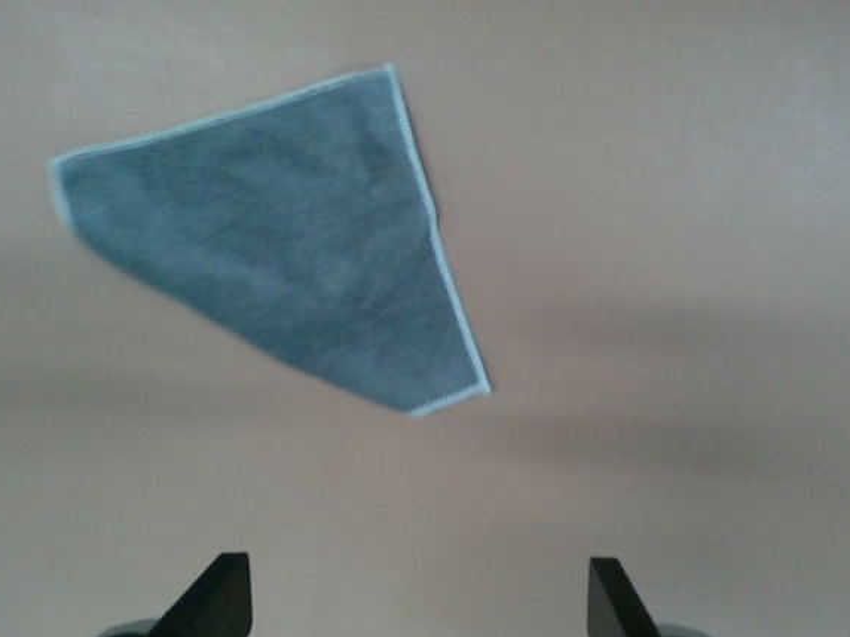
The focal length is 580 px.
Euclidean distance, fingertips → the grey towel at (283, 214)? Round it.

Around 12 inches to the grey towel at (283, 214).

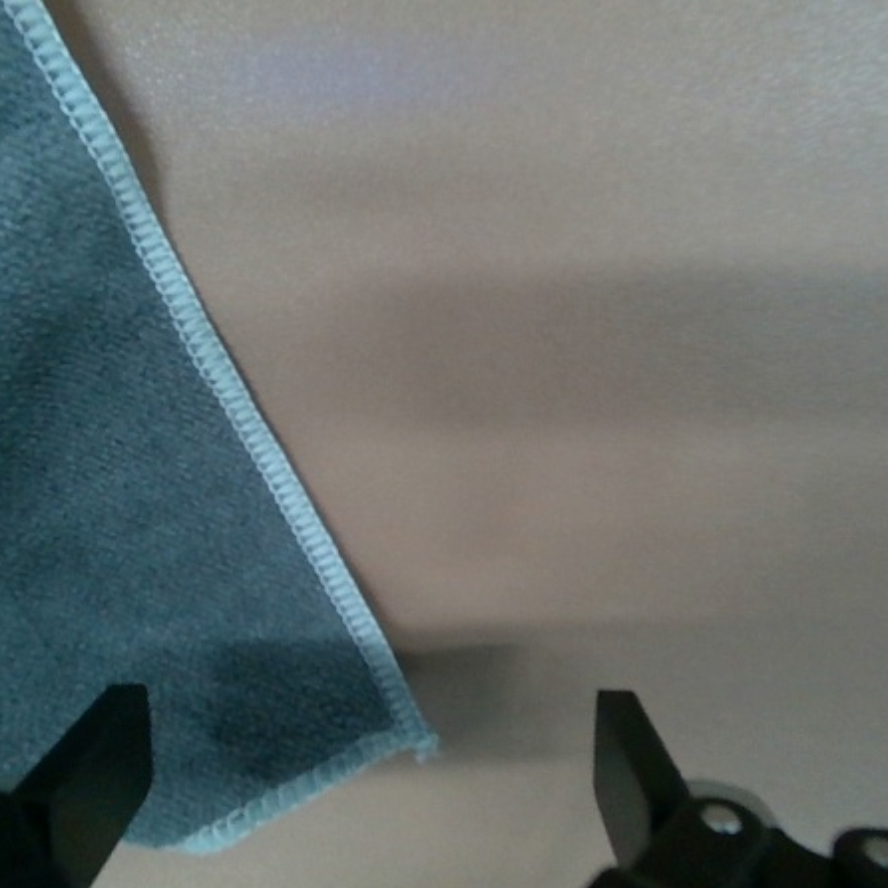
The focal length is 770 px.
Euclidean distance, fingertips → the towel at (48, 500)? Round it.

Around 3 inches to the towel at (48, 500).

